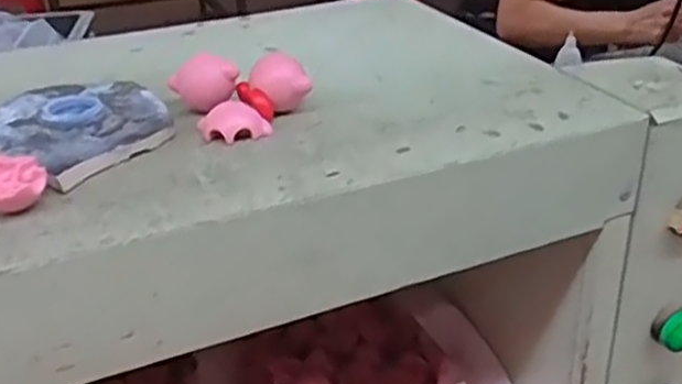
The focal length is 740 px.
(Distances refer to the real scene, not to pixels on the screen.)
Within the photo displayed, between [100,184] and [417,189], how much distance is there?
0.14m

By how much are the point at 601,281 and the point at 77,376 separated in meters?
0.28

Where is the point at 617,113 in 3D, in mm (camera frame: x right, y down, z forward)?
(142, -40, 377)

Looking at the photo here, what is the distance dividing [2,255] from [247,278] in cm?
9.4

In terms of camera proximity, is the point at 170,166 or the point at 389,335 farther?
the point at 389,335

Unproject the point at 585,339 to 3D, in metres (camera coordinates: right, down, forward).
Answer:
(0.146, 0.088, 0.434)

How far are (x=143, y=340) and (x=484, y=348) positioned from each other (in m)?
0.31

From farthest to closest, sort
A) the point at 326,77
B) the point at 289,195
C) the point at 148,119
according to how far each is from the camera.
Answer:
the point at 326,77 > the point at 148,119 > the point at 289,195

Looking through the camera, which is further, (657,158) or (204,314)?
(657,158)

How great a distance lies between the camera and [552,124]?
36.6 cm

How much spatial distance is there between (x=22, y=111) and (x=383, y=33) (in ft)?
0.77

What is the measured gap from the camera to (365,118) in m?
0.38

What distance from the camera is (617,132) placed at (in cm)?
37.1

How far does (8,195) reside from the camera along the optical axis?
0.30m

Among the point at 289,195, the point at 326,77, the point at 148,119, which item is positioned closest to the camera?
the point at 289,195

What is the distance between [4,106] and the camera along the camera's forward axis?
0.39m

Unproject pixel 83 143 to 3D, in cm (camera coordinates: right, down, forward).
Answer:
(-11.7, -2.2, 34.7)

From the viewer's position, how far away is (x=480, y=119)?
371mm

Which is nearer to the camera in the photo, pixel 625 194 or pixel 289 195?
pixel 289 195

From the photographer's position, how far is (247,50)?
499 millimetres

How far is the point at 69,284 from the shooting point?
287mm

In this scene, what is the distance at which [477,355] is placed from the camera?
1.813 feet

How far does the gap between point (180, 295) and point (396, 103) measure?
0.16m
